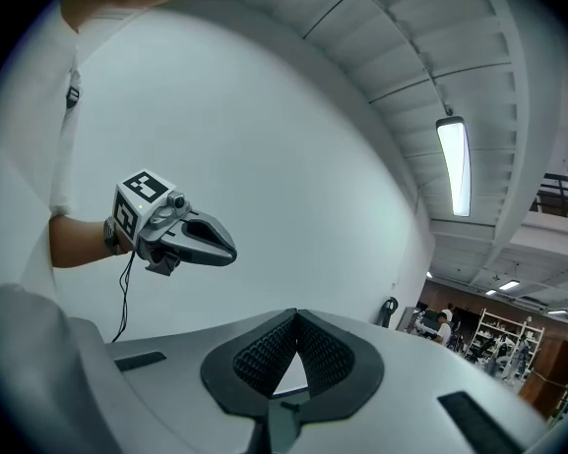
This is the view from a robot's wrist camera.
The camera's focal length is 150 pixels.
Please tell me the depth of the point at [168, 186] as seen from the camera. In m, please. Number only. 0.209
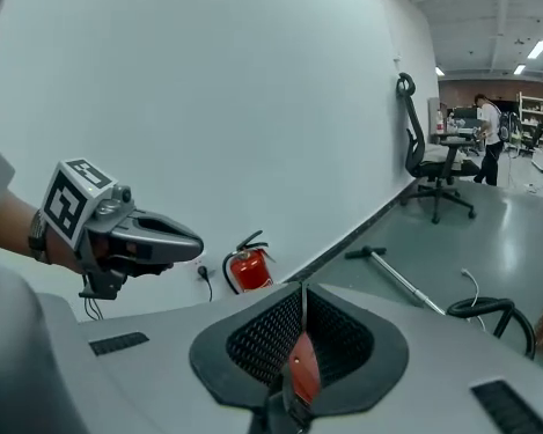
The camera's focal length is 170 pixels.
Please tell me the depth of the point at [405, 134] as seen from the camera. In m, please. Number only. 1.160
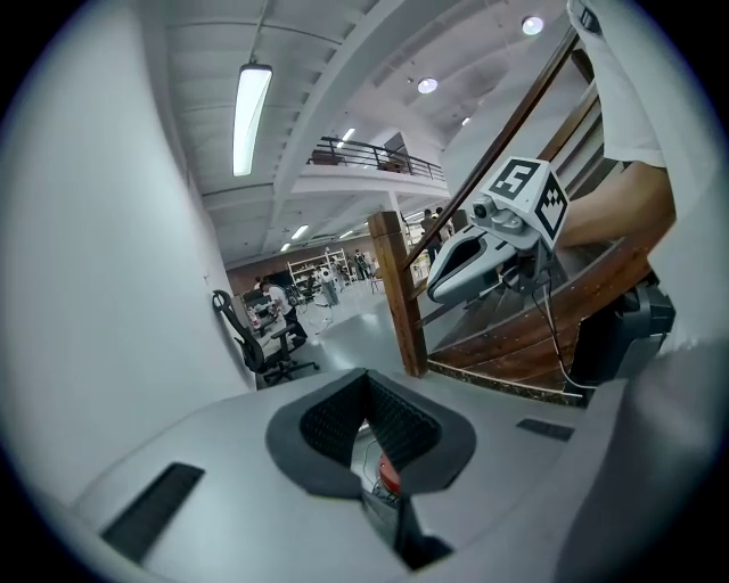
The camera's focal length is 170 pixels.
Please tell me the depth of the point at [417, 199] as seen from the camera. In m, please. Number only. 4.701
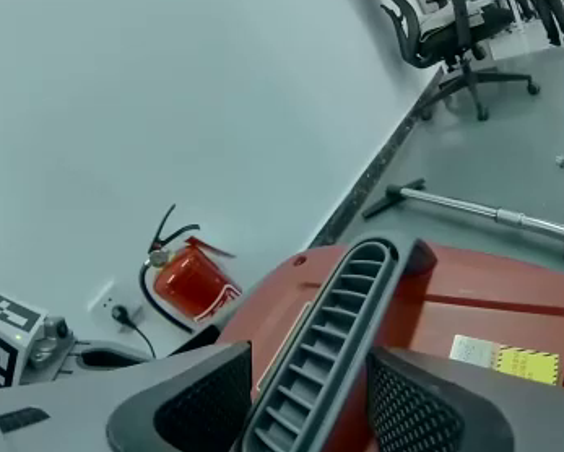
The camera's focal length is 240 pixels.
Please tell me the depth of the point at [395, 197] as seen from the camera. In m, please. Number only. 0.795
